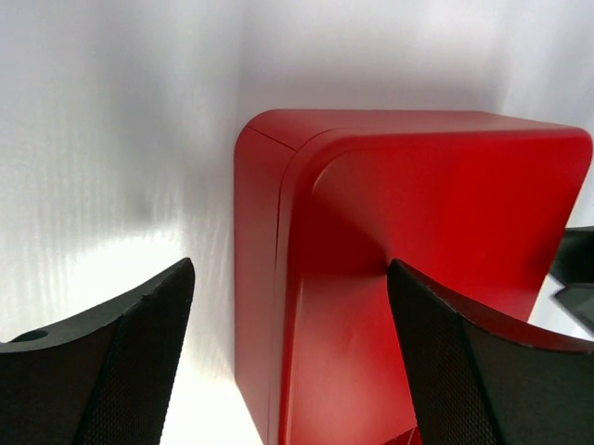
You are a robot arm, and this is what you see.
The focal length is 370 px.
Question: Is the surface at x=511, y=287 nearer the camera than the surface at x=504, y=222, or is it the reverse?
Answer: the surface at x=504, y=222

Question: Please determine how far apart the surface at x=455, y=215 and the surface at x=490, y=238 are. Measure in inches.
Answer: approximately 1.4 inches

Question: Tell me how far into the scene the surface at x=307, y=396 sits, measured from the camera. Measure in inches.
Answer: approximately 6.3 inches

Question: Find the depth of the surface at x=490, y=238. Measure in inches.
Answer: approximately 7.0 inches

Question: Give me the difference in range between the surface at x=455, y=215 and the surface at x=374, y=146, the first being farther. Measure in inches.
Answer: approximately 1.3 inches

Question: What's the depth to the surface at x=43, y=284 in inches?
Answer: approximately 6.0 inches

